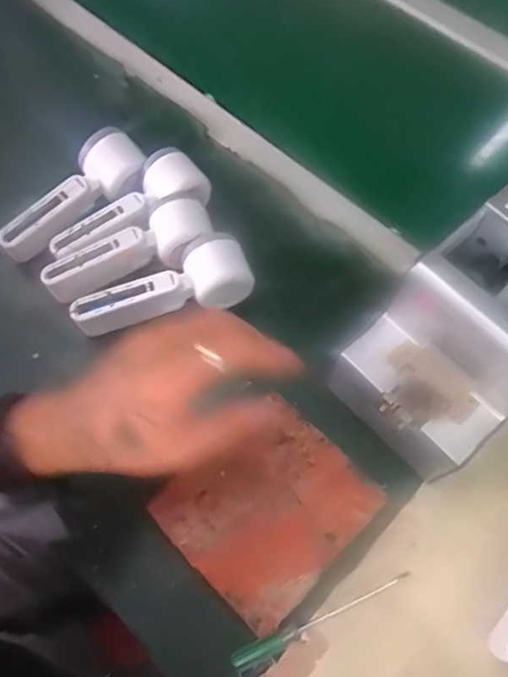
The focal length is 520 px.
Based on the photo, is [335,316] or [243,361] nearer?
[243,361]

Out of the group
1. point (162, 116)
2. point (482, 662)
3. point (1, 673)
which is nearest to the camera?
point (482, 662)

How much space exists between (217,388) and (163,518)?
0.135 meters

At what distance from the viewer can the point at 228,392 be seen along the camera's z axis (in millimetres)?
322

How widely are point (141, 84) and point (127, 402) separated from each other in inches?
17.02

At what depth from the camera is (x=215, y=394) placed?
31.9 centimetres

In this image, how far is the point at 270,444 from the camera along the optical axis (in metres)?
0.417

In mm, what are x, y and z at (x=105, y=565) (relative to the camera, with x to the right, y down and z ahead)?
(-119, 182, 403)

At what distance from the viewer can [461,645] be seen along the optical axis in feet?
1.308

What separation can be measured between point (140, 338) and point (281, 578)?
0.207m

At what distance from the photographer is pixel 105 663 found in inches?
20.32

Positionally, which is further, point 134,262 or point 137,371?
point 134,262

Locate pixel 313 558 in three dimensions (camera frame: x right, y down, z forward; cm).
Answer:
(4.5, 16.6, 38.3)

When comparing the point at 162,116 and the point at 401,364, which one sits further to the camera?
the point at 162,116

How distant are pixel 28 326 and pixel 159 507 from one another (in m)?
0.287

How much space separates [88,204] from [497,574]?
1.617 ft

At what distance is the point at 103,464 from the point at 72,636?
31.5cm

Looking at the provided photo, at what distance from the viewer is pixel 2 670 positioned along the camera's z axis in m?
0.476

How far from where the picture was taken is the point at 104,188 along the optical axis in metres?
0.514

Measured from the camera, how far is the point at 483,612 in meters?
0.403

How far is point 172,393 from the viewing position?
0.309 metres

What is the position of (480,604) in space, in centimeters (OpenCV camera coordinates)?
(18.1, 21.3, 40.7)

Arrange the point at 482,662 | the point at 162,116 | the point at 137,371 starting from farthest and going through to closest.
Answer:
1. the point at 162,116
2. the point at 482,662
3. the point at 137,371
